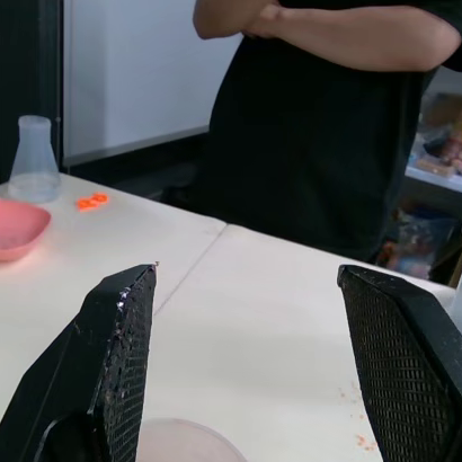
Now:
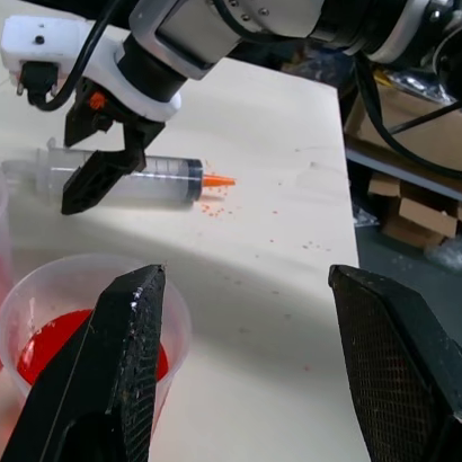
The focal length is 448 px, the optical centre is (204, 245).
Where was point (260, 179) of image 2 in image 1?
hidden
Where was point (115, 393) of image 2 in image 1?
on the gripper
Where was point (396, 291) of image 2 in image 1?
on the gripper
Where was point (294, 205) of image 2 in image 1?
hidden
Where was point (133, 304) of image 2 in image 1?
on the gripper
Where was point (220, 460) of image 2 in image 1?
out of view
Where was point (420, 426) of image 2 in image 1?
on the gripper
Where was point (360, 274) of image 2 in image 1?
on the gripper
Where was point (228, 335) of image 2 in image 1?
out of view
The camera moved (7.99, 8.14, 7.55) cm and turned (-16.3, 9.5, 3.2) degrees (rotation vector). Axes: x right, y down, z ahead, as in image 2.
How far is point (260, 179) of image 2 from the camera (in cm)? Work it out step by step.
In image 1: hidden, so can't triangulate
Depth ≈ 45.1 cm
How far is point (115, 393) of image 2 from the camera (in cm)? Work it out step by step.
In image 1: it moves with the camera, so can't triangulate
Depth ≈ 6.1 cm
